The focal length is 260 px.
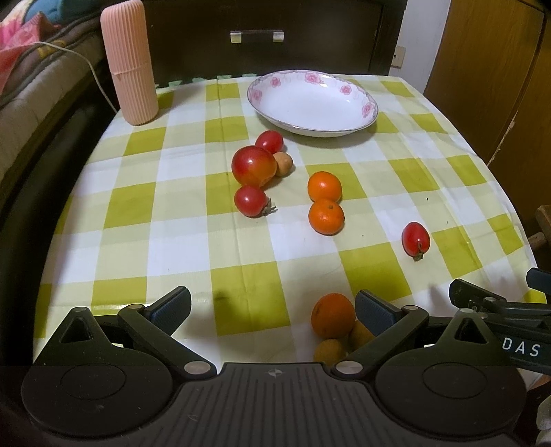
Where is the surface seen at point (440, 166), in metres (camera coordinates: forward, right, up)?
(0.301, 0.234, 0.093)

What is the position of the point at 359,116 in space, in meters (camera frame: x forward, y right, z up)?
(0.328, 0.121, 0.166)

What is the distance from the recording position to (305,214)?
24.6cm

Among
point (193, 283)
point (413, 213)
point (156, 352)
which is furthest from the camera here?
point (413, 213)

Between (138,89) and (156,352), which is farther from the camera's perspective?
(138,89)

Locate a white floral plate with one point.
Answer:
(361, 113)

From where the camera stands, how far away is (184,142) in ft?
0.978

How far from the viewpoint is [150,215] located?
0.232m

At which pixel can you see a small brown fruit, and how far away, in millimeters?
[283, 164], 258 millimeters

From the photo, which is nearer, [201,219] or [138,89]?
[201,219]

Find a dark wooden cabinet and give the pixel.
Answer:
(258, 38)

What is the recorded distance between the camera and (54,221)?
0.699 feet

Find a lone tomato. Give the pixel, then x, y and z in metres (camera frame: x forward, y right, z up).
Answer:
[415,239], at (0.212, 0.129, -0.006)

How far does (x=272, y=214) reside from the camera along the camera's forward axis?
24.3cm

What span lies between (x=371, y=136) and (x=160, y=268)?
30.9 centimetres

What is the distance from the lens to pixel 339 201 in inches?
10.16

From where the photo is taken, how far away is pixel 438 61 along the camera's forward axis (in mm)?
689

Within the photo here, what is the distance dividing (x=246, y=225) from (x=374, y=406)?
0.201 metres

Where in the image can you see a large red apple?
(253,166)

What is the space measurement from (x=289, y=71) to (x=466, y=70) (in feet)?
2.406

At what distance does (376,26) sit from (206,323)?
54.0cm

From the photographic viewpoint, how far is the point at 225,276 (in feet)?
0.671

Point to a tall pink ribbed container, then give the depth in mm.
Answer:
(128, 62), 231 mm
